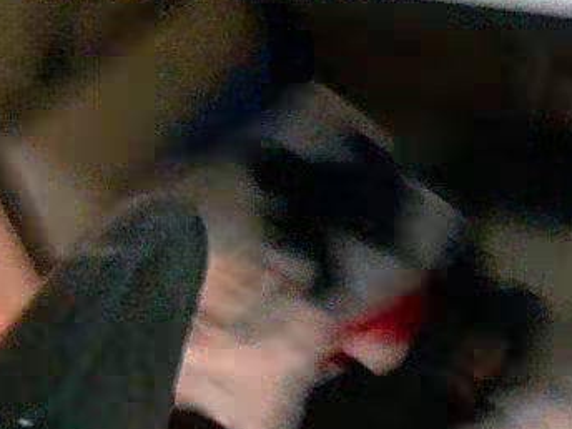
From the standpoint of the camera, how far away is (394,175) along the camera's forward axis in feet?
2.81

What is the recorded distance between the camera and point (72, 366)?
0.212ft

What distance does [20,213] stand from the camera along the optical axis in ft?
2.60

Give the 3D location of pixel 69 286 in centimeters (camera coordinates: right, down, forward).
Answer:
(-2.2, 0.7, 7.4)

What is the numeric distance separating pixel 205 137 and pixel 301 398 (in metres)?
0.35

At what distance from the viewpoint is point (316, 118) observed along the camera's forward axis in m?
0.90

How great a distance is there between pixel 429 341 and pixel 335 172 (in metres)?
0.24

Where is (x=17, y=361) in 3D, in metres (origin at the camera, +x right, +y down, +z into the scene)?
(-0.024, 0.013, 0.065)

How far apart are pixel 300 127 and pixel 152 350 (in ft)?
2.69

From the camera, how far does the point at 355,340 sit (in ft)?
2.65

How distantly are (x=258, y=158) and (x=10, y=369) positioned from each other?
0.81 meters

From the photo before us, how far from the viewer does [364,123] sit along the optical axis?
35.42 inches

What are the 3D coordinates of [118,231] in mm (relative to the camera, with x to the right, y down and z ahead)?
(-20, 2, 84)

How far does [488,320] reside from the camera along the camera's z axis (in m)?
0.85

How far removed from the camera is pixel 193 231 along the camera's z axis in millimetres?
98

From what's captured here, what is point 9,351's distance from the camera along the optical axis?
0.218 ft
